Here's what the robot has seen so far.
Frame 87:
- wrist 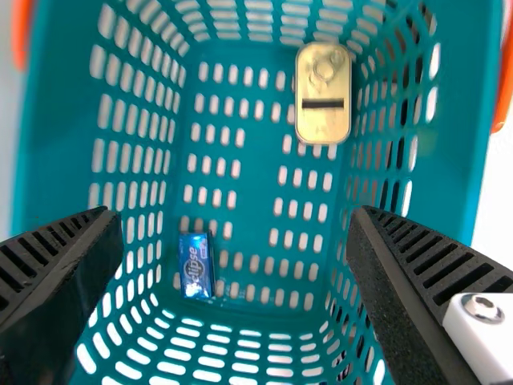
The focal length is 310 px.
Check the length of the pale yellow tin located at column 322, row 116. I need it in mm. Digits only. 103
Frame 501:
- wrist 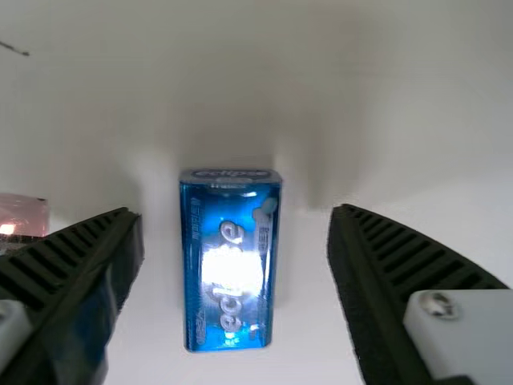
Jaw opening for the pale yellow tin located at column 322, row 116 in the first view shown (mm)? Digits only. 57
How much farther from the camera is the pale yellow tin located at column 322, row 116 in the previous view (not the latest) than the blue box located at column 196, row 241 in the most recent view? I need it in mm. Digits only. 202
